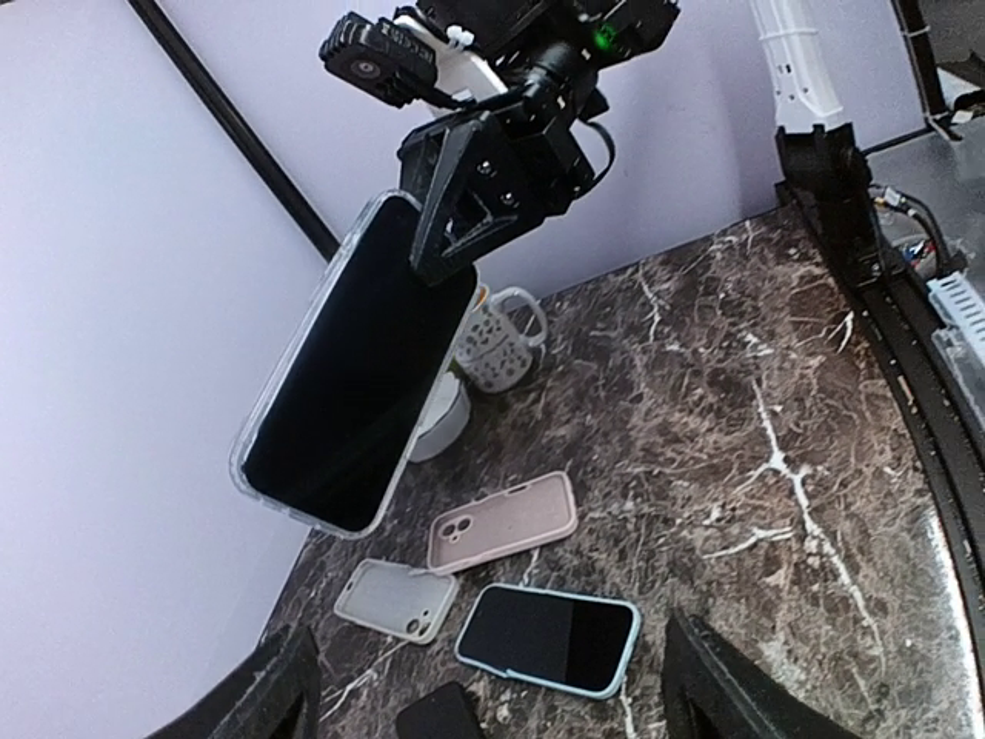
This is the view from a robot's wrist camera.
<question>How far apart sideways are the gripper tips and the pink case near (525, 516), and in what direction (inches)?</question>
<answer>1.5 inches right</answer>
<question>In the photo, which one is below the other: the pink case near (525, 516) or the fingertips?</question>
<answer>the fingertips</answer>
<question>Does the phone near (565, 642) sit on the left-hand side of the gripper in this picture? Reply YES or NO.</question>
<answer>NO</answer>
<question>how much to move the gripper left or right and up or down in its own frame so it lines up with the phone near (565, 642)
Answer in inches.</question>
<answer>2.3 inches right / 9.4 inches down</answer>
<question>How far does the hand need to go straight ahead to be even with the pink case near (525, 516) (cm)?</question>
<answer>32.5 centimeters</answer>
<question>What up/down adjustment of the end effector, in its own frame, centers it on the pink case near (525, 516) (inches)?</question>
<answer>9.2 inches down</answer>
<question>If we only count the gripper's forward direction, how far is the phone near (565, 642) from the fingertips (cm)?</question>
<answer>17.9 centimeters</answer>
